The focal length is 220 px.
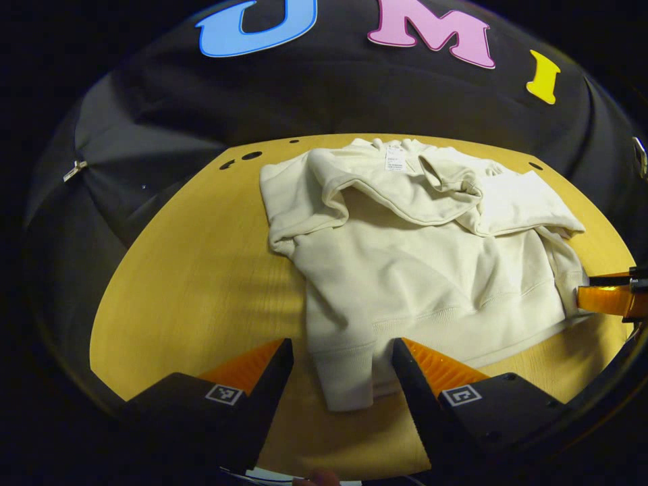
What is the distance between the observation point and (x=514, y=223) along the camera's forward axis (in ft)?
0.63

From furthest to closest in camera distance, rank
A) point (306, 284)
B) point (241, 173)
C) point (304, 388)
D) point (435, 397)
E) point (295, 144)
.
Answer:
1. point (295, 144)
2. point (241, 173)
3. point (306, 284)
4. point (304, 388)
5. point (435, 397)

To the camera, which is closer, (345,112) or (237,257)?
(237,257)

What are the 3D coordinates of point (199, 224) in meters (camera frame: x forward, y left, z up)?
(0.302, 0.199, 0.034)

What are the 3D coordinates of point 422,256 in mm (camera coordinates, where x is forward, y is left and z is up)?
(191, -93, -15)

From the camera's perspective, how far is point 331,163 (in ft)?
0.83

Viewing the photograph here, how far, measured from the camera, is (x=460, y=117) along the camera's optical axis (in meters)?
0.42

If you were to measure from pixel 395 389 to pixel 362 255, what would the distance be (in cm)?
13.7

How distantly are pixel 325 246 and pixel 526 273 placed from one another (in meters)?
0.22

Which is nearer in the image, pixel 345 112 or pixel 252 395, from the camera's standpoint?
pixel 252 395

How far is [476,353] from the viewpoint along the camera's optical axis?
0.11 m

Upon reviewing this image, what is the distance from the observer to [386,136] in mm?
515

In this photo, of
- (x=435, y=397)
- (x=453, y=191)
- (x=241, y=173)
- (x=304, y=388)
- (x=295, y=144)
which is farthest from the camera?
(x=295, y=144)

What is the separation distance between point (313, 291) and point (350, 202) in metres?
0.13

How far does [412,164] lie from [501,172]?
8.06 inches

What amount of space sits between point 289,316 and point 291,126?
561 millimetres

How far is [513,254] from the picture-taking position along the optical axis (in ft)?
0.55

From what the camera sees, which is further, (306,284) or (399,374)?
(306,284)

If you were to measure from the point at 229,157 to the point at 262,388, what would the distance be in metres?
0.61

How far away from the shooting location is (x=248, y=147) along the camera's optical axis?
560mm

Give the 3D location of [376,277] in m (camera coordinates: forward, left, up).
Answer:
(0.178, -0.045, -0.033)

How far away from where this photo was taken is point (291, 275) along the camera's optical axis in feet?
0.69

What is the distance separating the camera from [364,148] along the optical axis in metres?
0.42
